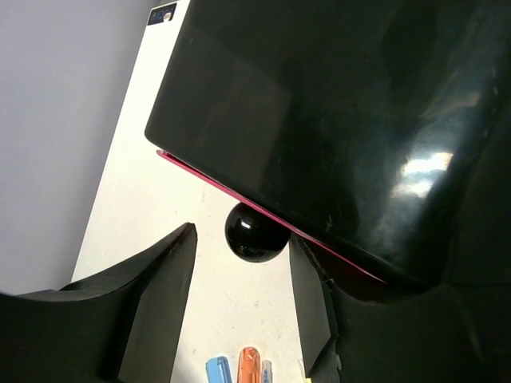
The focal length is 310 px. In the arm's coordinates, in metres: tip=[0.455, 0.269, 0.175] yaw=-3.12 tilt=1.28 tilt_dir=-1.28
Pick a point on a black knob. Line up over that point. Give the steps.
Black knob: at (255, 231)
Spot straight below the gripper: (242, 230)
Error right in the image ≈ 0.016 m
Error up in the image ≈ -0.003 m
Image right, in the arm's axes = (cos(yaw), sin(yaw)) = (cos(-3.12), sin(-3.12)) = (-1.000, -0.022)
Image up, in the arm's axes = (-sin(yaw), cos(yaw)) = (0.022, -1.000)
Move = error right × image right + error up × image up = 0.016 × (-1.000, -0.022) + (-0.003) × (0.022, -1.000) = (-0.016, 0.003) m
Goal = tip + move = (0.455, 0.269) + (-0.016, 0.003) = (0.439, 0.272) m
Distance to move = √((-0.016)² + 0.003²) = 0.016 m
Lined up before the move (within 0.02 m)? 0.016 < 0.02, so yes
